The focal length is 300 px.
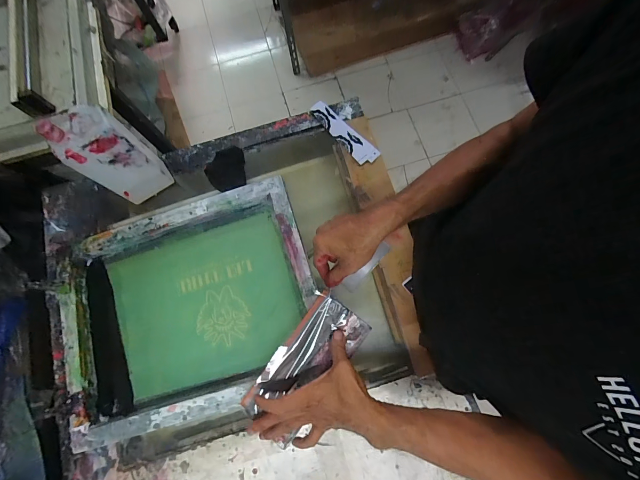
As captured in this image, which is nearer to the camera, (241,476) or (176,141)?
(241,476)

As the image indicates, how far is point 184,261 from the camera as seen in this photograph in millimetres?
580

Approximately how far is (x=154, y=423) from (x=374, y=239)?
0.451 m

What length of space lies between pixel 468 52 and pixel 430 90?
0.278 m

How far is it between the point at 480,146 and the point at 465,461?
0.373m

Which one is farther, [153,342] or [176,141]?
[176,141]

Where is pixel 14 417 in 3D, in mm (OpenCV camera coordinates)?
(-686, 400, 677)

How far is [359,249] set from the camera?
391 mm

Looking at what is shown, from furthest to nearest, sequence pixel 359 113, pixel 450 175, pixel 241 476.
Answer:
pixel 359 113
pixel 241 476
pixel 450 175

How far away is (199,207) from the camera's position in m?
0.552

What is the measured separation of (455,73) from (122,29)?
152.6cm

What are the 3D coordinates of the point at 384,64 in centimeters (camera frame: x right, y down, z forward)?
(33.1, -90.5, 155.2)

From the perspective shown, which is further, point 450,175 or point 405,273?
point 405,273

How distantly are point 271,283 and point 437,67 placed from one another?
61.22 inches

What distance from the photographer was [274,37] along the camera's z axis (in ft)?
5.651

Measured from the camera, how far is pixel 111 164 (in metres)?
0.505

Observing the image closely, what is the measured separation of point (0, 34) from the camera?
0.736 meters

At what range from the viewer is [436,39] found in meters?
1.563

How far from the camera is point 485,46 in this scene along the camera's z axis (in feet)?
4.967

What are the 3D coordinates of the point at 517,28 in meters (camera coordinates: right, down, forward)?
(0.956, -1.023, 1.458)

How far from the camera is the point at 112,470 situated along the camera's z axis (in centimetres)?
51.2

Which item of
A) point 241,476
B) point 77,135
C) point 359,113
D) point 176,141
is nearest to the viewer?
point 77,135

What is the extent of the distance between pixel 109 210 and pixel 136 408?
387 millimetres
